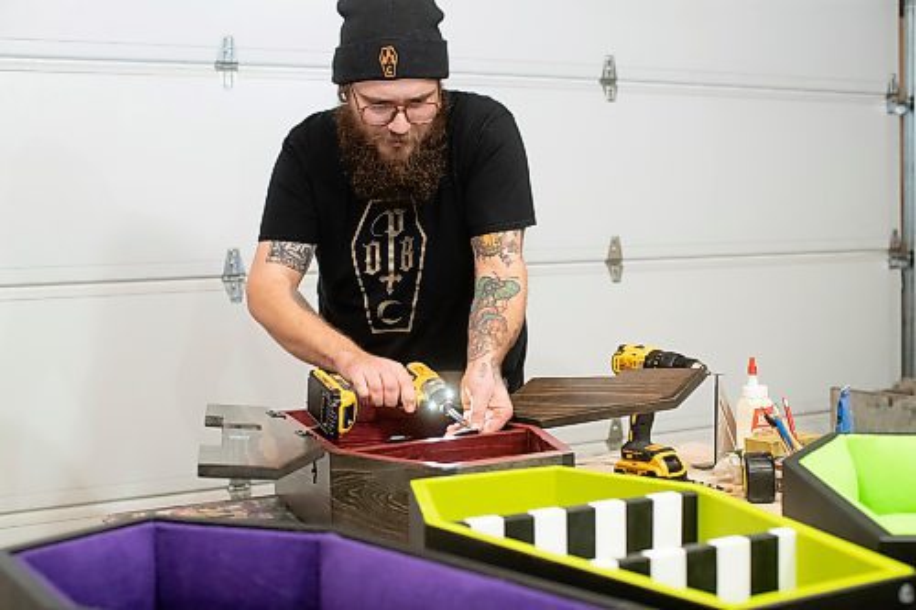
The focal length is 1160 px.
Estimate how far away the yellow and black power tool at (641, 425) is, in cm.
201.8
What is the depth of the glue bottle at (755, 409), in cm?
221.3
